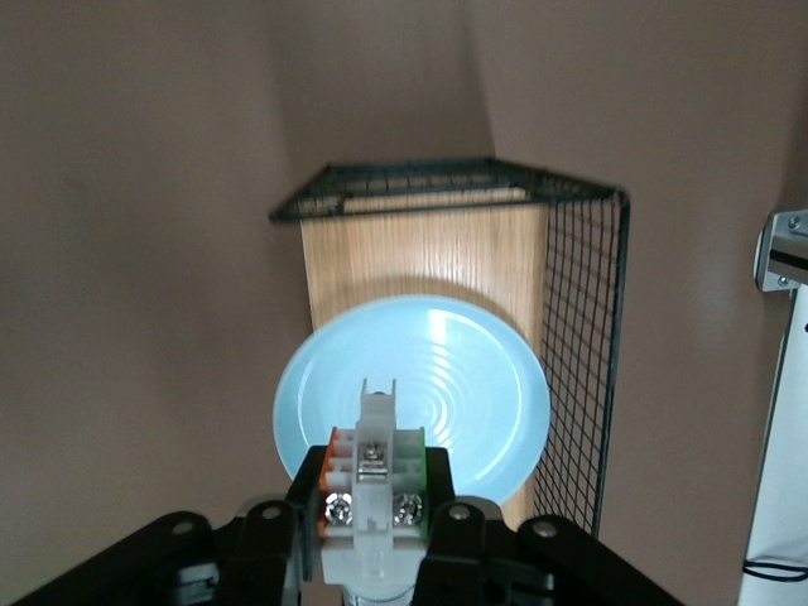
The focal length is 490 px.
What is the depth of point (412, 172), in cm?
43.3
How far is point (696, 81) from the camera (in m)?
0.432
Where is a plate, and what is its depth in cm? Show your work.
Position in the image: (470, 378)
Endpoints: (281, 375), (549, 410)
Span in pixels = √((549 − 281)² + (410 − 375)²) = 270 px
Physical span ≈ 17.9 cm
Depth = focal length × physical span ÷ span in pixels = 490 × 17.9 ÷ 270 = 32.5 cm
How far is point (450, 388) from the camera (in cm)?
33.7
